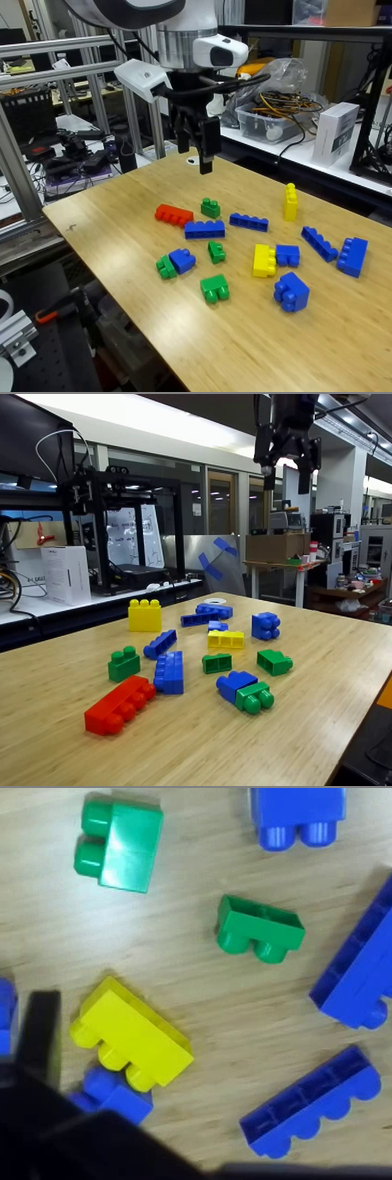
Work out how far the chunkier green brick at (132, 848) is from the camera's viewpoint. 48.3 centimetres
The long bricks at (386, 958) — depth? 54.8 centimetres
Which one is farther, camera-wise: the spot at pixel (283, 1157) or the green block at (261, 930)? the spot at pixel (283, 1157)
